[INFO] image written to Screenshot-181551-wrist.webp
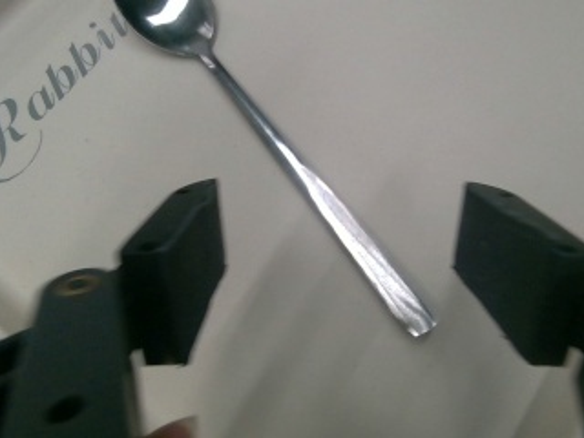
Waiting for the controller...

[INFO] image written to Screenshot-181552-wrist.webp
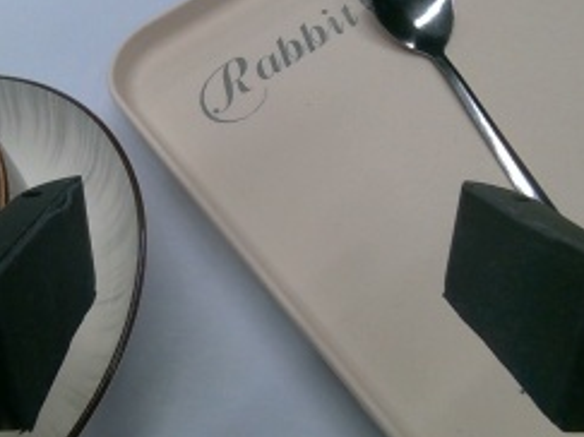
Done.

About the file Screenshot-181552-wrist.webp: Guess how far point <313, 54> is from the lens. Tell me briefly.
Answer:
Point <313, 54> appears at a camera distance of 23.4 cm.
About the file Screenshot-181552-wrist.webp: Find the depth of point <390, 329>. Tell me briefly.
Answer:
The depth at point <390, 329> is 17.1 cm.
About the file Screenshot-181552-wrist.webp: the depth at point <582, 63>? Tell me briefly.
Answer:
Measured from the camera, point <582, 63> is 22.2 cm away.
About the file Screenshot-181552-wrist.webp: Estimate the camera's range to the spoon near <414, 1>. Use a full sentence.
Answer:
The spoon near <414, 1> appears at a camera distance of 22.8 cm.
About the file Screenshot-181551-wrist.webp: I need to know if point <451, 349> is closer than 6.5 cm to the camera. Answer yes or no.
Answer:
no
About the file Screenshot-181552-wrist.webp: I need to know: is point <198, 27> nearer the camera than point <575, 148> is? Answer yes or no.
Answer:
no
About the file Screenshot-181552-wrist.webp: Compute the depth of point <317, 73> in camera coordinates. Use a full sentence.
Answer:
Seen from the camera, point <317, 73> lies at a depth of 22.8 cm.
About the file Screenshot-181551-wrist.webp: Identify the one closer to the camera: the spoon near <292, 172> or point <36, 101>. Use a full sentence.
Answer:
Comparing how far the spoon near <292, 172> and point <36, 101> are from the camera, the nearer is the spoon near <292, 172>.
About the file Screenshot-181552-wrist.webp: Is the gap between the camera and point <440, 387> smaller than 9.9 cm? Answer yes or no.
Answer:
no
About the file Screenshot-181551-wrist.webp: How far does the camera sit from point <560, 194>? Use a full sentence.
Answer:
As far as I can tell, point <560, 194> is 13.3 cm from the camera.
